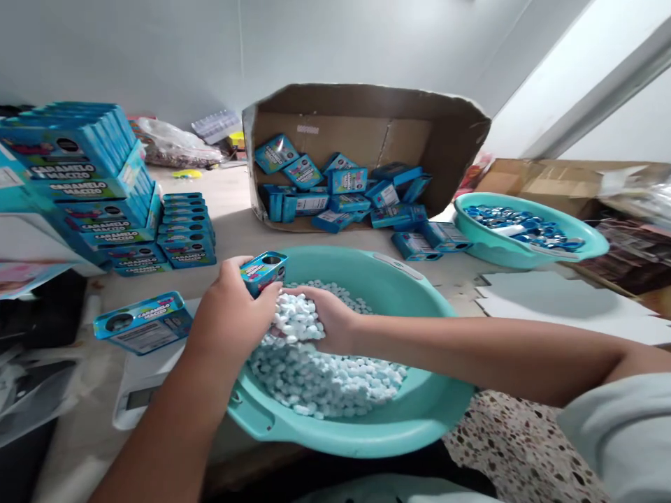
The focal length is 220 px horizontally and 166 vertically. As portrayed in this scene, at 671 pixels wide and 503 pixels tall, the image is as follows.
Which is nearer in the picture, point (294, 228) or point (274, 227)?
point (274, 227)

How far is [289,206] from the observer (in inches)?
20.36

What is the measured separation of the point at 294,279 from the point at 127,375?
292 mm

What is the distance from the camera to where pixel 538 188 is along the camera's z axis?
125.3 centimetres

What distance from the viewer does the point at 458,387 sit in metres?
0.25

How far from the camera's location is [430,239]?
1.922 feet

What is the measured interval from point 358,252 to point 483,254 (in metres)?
0.40

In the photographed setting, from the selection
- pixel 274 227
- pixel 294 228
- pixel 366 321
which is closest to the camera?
pixel 366 321

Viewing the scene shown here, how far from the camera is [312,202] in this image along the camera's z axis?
1.888ft

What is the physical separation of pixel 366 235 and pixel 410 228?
132 mm

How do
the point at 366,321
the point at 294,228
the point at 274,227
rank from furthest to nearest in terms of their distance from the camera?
the point at 294,228, the point at 274,227, the point at 366,321

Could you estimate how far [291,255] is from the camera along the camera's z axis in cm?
40.5

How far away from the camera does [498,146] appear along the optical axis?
1581 millimetres

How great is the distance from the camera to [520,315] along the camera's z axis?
49.6cm

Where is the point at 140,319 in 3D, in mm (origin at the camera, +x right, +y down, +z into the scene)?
(-200, 94, 194)

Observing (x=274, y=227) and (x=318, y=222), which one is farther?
(x=318, y=222)

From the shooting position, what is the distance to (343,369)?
0.30 m

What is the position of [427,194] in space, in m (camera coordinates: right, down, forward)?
(0.256, -0.218, 0.714)

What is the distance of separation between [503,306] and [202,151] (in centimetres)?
100.4

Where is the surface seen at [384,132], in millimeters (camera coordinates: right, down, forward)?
(117, -408, 614)

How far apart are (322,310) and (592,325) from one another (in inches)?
20.61

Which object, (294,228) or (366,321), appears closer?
(366,321)

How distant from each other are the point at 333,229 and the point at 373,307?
0.849ft
